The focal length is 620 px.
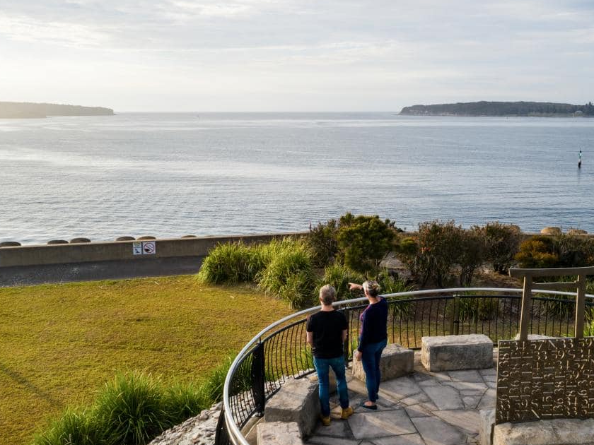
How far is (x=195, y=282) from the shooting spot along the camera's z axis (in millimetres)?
17693

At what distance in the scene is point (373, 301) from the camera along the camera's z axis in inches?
280

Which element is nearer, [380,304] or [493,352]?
[380,304]

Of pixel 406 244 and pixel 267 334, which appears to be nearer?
pixel 267 334

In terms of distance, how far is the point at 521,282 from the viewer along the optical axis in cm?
1652

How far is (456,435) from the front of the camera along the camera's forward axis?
6.85 m

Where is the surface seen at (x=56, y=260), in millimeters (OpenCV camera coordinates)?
(-7708, 1217, 20336)

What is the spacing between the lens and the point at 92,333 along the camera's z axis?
13292 millimetres

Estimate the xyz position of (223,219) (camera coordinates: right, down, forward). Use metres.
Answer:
(-5.58, -0.24, 47.84)

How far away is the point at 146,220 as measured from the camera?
47.6 meters

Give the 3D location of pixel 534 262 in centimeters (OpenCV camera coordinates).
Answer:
(618, 104, 1595)

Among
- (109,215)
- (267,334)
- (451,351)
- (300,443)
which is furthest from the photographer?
(109,215)

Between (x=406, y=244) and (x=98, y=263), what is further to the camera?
(x=98, y=263)

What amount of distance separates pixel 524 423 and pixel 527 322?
1.06 metres

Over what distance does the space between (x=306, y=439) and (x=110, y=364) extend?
590 centimetres

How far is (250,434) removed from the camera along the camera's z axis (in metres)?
7.00

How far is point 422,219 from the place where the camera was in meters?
47.9

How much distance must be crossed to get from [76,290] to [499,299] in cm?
1088

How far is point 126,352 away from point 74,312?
126 inches

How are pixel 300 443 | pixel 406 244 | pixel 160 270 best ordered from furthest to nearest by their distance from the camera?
pixel 160 270, pixel 406 244, pixel 300 443

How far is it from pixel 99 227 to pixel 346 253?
3350 cm

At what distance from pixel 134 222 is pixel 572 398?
1721 inches

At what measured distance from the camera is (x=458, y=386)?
8154 millimetres
